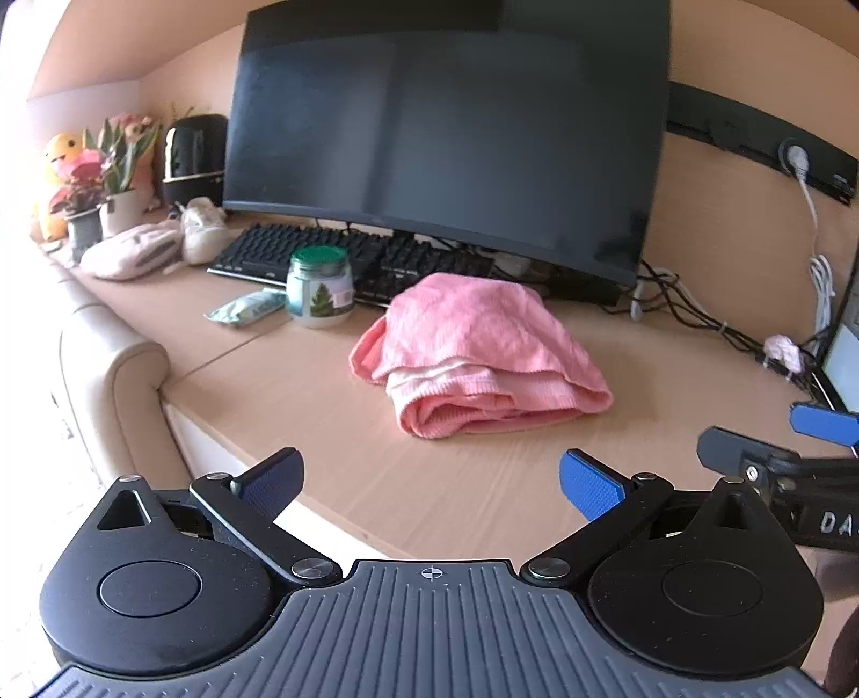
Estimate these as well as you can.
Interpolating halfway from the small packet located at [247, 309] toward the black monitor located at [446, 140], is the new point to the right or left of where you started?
right
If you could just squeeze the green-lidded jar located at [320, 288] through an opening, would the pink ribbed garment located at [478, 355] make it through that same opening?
no
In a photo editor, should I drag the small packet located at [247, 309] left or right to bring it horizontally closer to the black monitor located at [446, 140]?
right
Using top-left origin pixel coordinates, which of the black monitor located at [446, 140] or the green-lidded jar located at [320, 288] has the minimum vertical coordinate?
the black monitor
